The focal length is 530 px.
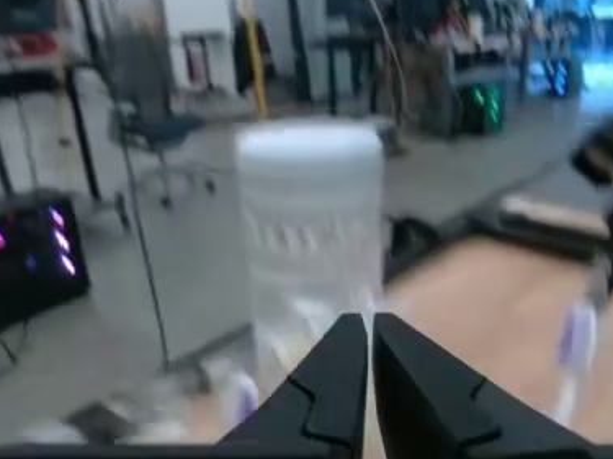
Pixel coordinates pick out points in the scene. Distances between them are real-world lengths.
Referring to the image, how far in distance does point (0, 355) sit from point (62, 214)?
64.0 cm

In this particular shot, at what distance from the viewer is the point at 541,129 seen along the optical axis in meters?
4.852

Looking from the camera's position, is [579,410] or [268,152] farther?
[579,410]

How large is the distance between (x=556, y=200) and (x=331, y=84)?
262.3 centimetres

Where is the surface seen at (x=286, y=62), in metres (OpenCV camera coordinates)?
(-0.202, -1.728, 5.522)

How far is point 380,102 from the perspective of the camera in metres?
5.057

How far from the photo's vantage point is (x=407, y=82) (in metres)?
4.946

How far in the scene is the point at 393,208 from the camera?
10.573 feet

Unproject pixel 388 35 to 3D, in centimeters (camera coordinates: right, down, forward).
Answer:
(73.8, -175.2, 477.9)

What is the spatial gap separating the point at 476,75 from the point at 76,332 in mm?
3957

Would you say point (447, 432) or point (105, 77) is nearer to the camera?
point (447, 432)

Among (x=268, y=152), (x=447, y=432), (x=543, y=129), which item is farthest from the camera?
(x=543, y=129)

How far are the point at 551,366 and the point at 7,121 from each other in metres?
3.254

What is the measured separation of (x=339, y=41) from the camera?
189.63 inches

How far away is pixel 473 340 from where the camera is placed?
1.652 feet

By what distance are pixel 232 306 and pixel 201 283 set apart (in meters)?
0.294

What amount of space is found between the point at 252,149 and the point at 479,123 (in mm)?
4771

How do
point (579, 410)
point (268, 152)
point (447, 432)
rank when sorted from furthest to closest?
1. point (579, 410)
2. point (268, 152)
3. point (447, 432)

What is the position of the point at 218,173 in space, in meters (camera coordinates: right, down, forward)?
(-0.705, -0.443, 4.260)

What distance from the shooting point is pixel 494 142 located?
4526 mm

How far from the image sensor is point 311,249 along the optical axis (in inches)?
14.27

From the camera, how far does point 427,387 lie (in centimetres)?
7.2

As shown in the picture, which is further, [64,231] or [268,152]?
[64,231]
